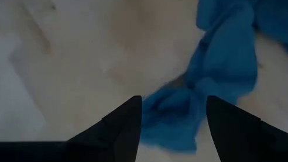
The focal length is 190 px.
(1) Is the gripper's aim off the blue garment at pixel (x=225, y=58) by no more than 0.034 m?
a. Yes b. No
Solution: b. No
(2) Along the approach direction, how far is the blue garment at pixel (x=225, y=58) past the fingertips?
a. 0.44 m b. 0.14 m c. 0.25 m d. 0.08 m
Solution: d. 0.08 m
